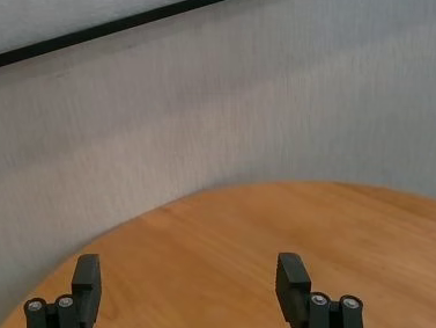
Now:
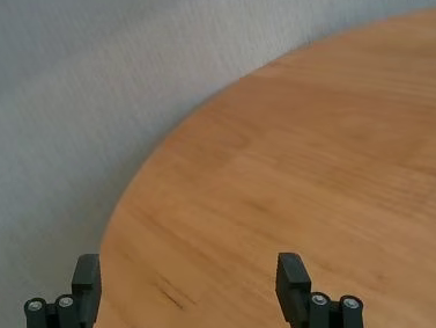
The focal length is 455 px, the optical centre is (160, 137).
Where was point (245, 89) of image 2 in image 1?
[131, 237]
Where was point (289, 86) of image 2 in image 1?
[172, 245]
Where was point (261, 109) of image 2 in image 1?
[140, 270]
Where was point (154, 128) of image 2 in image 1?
[34, 263]
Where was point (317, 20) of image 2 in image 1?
[213, 170]
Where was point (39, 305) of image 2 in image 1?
on the gripper
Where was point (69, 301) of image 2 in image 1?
on the gripper
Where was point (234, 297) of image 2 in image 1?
out of view
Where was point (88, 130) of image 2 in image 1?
out of view
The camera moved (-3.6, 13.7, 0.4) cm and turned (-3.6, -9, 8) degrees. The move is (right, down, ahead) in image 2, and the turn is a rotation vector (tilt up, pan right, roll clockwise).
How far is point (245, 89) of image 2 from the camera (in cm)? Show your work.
Same point in image 1: (131, 237)
Lens distortion: small
With the camera's turn undone = (131, 237) rotated by (3.6, 9, -8) degrees = (214, 206)
Shift in y = 206 − 89 = 117 px
Pixels from centre = 206 − 137 = 69 px
Depth = (focal length × move down − pixels from centre × move ahead) / shift = (455 × 13.7 − 69 × 0.4) / 117 = (6233.5 − 27.6) / 117 = 6205.9 / 117 = 53.0 cm
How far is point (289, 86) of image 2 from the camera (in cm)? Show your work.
Same point in image 1: (172, 245)
Lens distortion: small
With the camera's turn undone = (172, 245) rotated by (3.6, 9, -8) degrees = (257, 209)
Shift in y = 209 − 86 = 123 px
Pixels from centre = 209 − 137 = 72 px
Depth = (focal length × move down − pixels from centre × move ahead) / shift = (455 × 13.7 − 72 × 0.4) / 123 = (6233.5 − 28.8) / 123 = 6204.7 / 123 = 50.4 cm
